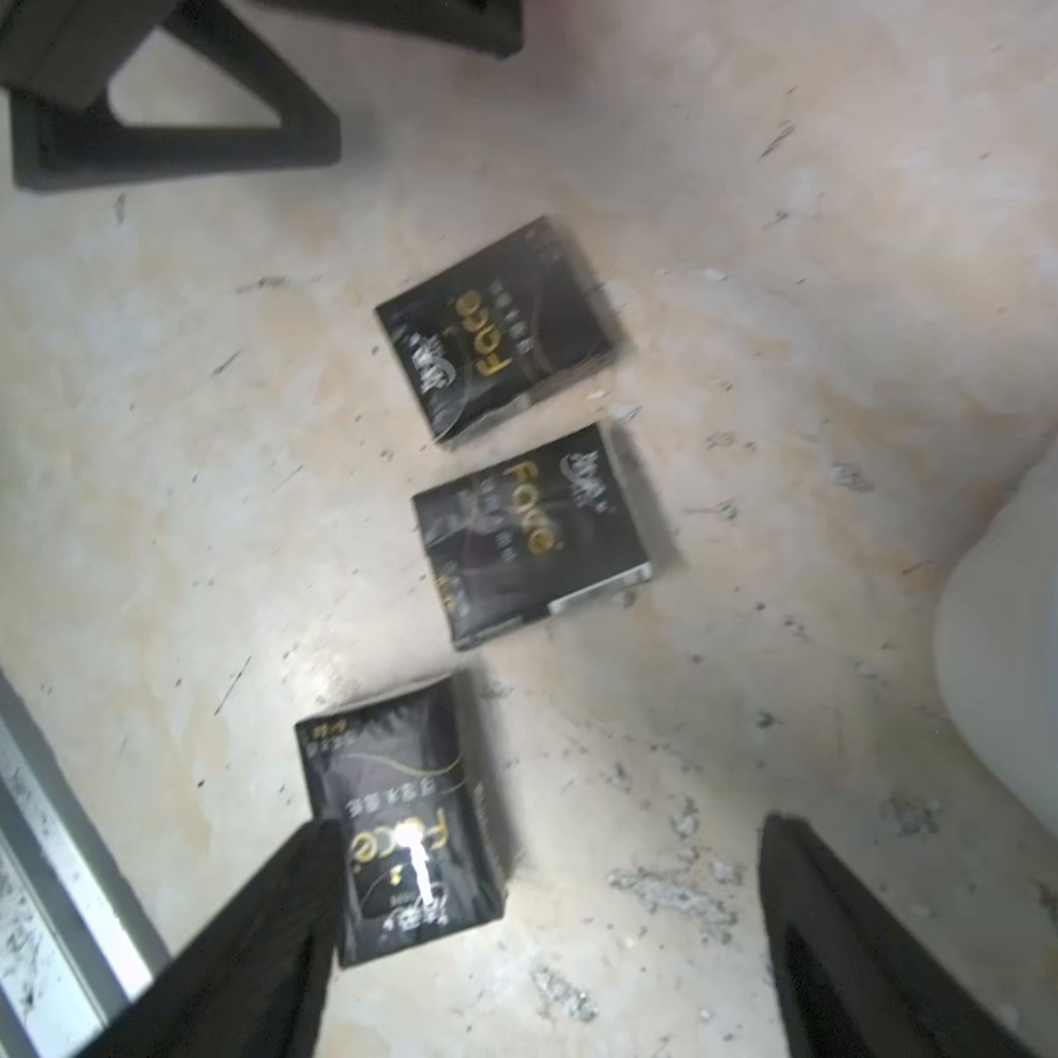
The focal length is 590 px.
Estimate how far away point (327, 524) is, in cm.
19.9
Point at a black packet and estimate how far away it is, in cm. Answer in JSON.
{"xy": [499, 332], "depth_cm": 18.0}
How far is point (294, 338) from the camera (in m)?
0.208
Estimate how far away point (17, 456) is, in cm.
20.7
